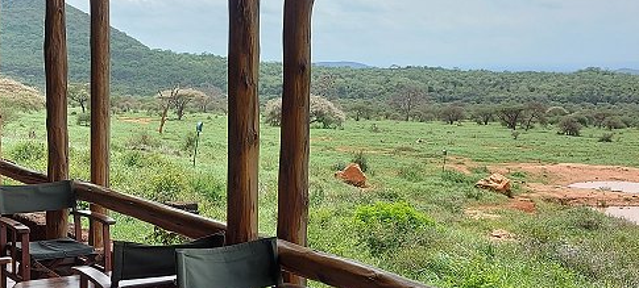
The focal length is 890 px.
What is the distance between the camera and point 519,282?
9131mm

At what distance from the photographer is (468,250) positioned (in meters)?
11.7

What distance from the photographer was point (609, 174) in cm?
1873

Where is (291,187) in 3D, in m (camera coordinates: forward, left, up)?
(4.46, 0.14, -0.22)

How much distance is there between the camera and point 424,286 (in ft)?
12.5

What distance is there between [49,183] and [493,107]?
66.1 ft

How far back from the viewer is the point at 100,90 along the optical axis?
662 centimetres

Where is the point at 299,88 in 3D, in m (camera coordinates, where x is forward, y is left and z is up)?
(4.40, 0.10, 0.27)

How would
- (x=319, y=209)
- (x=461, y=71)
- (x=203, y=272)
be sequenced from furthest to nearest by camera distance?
(x=461, y=71) > (x=319, y=209) > (x=203, y=272)

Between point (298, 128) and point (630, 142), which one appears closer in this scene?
point (298, 128)

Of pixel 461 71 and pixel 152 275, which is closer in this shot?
pixel 152 275

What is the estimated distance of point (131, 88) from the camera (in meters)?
29.3

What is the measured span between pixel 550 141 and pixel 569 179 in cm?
310

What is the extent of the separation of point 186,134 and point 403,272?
1507 cm

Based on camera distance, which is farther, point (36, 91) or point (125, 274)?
point (36, 91)

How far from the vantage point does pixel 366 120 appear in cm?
2540

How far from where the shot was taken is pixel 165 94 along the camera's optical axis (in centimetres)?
2772

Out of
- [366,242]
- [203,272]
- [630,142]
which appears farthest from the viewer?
[630,142]

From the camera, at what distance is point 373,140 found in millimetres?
22899

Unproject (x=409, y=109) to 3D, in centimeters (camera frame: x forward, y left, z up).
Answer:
(2628, -263, 100)

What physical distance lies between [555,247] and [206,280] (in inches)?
373

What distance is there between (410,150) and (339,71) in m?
7.33

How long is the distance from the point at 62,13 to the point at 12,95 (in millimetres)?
26512
